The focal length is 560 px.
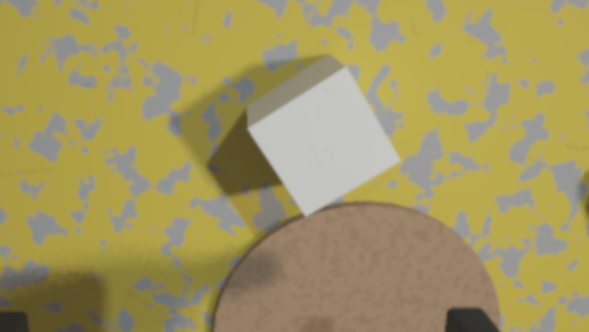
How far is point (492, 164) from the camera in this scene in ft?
0.560

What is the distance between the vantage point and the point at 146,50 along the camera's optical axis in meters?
0.152

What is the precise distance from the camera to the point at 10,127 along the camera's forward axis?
0.507 feet

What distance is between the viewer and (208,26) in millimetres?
152

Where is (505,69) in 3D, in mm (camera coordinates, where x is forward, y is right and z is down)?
(162, 58, -27)

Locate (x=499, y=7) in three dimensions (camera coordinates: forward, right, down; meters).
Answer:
(0.157, 0.054, -0.042)

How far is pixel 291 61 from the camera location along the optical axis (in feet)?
0.513

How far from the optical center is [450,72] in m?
0.161

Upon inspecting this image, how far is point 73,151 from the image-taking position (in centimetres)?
15.8

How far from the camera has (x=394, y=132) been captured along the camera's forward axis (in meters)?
0.165
